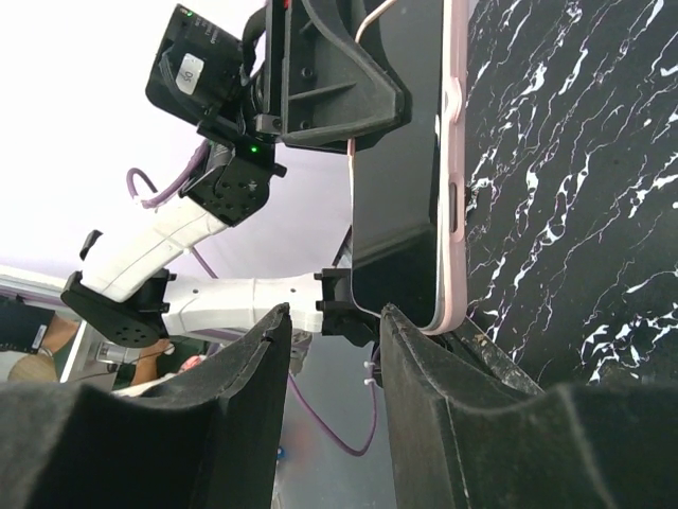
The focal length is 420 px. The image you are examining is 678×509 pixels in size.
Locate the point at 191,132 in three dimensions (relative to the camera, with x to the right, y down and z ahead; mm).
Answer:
(-250, -213, 695)

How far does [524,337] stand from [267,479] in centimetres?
38.7

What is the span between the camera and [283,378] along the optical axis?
128mm

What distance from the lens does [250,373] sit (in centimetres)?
8.5

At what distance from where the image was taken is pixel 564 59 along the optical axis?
48.3cm

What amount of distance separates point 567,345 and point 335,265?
0.551 metres

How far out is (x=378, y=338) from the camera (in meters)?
0.541

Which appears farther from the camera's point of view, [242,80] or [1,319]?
[1,319]

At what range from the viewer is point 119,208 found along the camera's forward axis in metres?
0.715

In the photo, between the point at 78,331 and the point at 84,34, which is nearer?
the point at 84,34

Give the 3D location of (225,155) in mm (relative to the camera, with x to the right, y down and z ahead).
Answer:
(-94, -85, 342)

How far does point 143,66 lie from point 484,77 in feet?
1.694

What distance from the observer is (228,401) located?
66mm

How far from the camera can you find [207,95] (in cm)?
29.9

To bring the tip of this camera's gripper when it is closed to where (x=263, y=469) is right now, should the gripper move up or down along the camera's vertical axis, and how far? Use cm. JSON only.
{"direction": "down", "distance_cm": 2.9}

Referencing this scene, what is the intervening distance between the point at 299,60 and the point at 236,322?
14.23 inches

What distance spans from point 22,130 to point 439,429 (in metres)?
0.783

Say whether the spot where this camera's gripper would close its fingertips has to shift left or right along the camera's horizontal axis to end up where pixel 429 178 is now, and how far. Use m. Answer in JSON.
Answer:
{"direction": "right", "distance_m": 0.038}

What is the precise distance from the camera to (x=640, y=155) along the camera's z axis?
372 millimetres

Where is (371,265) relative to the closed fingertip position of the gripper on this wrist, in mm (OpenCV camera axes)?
(18, -16, 68)

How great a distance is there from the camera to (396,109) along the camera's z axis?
17.9cm

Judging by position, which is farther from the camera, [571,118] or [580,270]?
[571,118]

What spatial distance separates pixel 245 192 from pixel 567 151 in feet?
1.124

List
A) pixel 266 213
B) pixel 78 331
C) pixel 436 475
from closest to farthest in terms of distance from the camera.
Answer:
pixel 436 475
pixel 266 213
pixel 78 331

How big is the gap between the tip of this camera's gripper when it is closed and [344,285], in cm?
38.2

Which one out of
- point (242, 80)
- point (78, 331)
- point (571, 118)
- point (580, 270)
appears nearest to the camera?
point (242, 80)

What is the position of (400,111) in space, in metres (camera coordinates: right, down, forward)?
(0.027, -0.064, 0.180)
